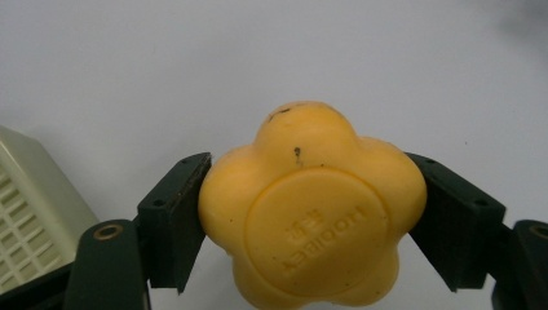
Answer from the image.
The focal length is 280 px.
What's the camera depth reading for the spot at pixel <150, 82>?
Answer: 191 millimetres
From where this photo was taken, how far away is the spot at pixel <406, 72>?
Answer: 197 millimetres
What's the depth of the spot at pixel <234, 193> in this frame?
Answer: 69 millimetres
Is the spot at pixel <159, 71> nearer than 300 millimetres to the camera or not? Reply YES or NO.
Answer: YES
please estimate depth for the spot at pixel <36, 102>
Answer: 183 millimetres
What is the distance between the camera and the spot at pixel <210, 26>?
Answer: 210 millimetres
